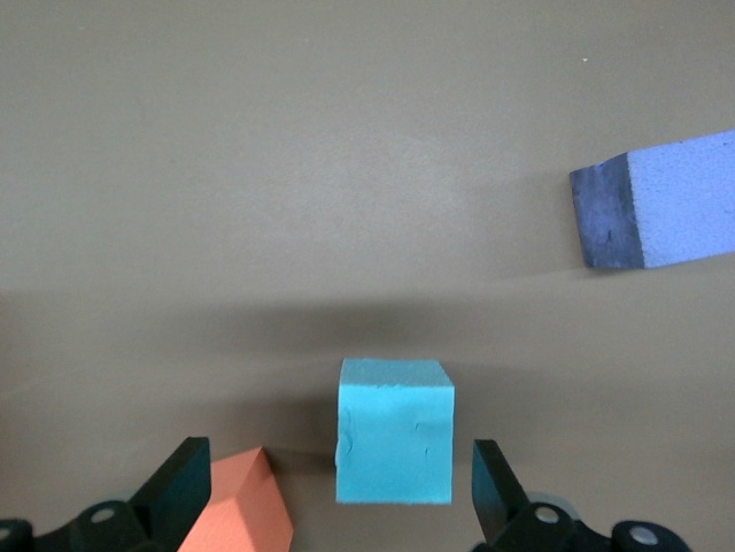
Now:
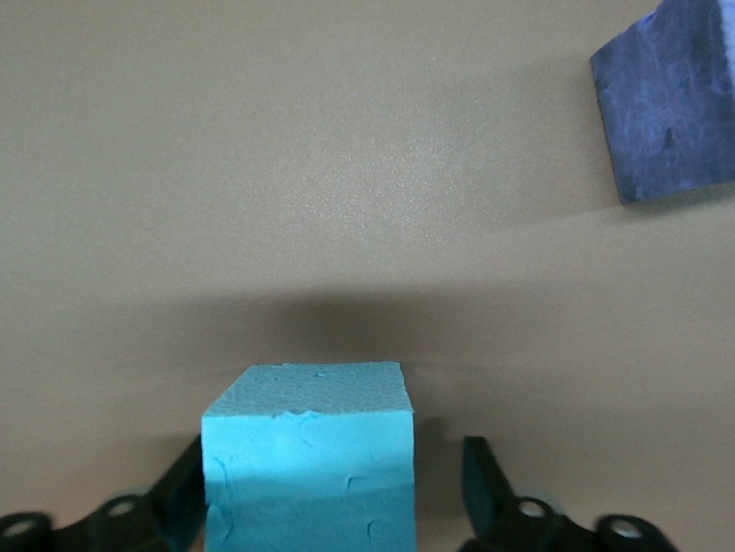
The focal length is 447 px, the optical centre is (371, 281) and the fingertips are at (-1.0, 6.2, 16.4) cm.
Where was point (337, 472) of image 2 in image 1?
[411, 420]
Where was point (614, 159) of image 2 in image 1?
[582, 238]
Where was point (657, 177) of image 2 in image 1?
[604, 256]
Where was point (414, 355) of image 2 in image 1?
[445, 356]
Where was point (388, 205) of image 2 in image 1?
[434, 259]
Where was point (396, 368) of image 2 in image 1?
[437, 364]
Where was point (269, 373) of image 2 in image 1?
[359, 363]
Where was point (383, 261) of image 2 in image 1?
[429, 295]
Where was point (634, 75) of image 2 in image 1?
[592, 194]
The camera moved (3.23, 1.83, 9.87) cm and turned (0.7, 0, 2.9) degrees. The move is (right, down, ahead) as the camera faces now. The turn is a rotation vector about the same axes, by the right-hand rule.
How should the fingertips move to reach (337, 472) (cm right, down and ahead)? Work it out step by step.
Same point in image 1: (411, 420)
Lens distortion: small
Without the rotation = (411, 420) rotated by (-0.7, 0, -2.9) degrees = (418, 424)
Shift in x = 418 - 337 = 81 px
Pixels from centre = 418 - 371 = 47 px
Depth = (focal length * move right - pixels from centre * move ahead) / shift = (447 * 3.23 - 47 * 9.87) / 81 = (1443.81 - 463.89) / 81 = 979.92 / 81 = 12.1 cm
Right of the camera = (x - centre x) * depth / focal length = (337 - 371) * 12.1 / 447 = -0.9 cm
Down from the camera = (y - centre y) * depth / focal length = (472 - 281) * 12.1 / 447 = 5.2 cm
Offset = (right, down, depth) - fingertips = (-0.9, 5.2, 12.1) - (-1.0, 6.2, 16.4) = (0.1, -1.0, -4.3) cm
Between the fingers? maybe
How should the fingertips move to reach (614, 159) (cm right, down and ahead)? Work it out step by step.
Same point in image 1: (582, 238)
Lens distortion: small
Without the rotation = (582, 238) rotated by (-0.7, 0, -2.9) degrees = (579, 233)
Shift in y = 233 - 159 = 74 px
Pixels from centre = 233 - 281 = -48 px
Depth = (focal length * move down - pixels from centre * move ahead) / shift = (447 * 1.83 - (-48) * 9.87) / 74 = (818.01 - (-473.76)) / 74 = 1291.77 / 74 = 17.5 cm
Right of the camera: about 9.7 cm
Down from the camera: about -4.8 cm
Offset = (right, down, depth) - fingertips = (9.7, -4.8, 17.5) - (-1.0, 6.2, 16.4) = (10.7, -11.0, 1.1) cm
Between the fingers? no
